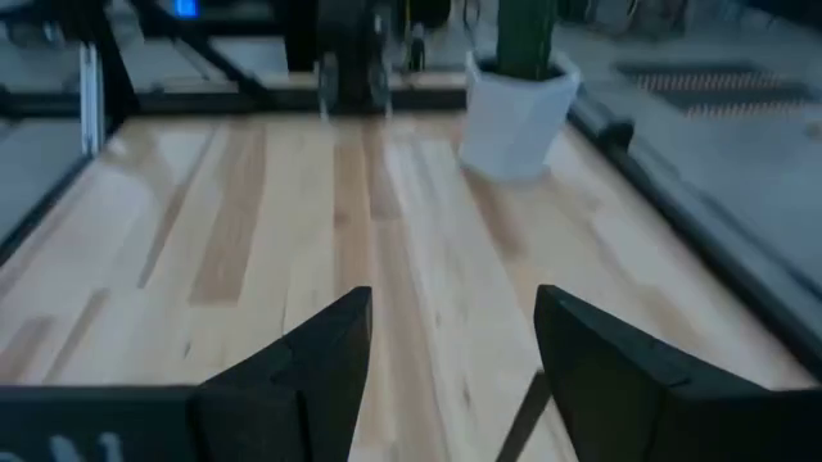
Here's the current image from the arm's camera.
From the tips of the fingers, how far forward along the approach axis is the white pot at pixel 522,109? about 42.2 cm
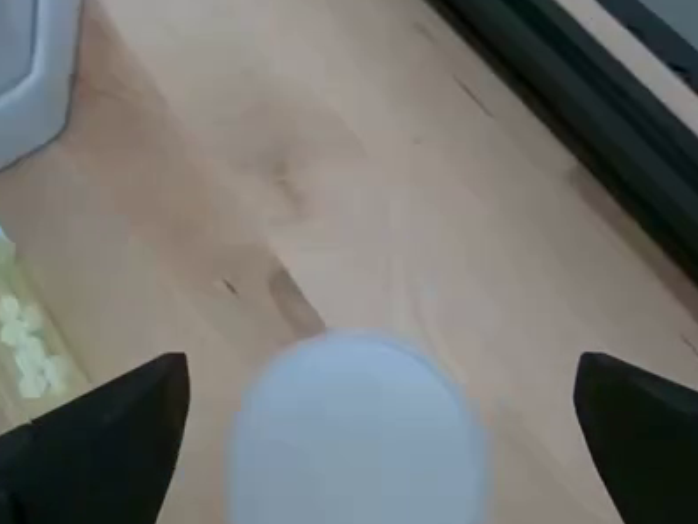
From the tips of the fingers, how far forward along the approach axis is the black rail? about 6.5 cm
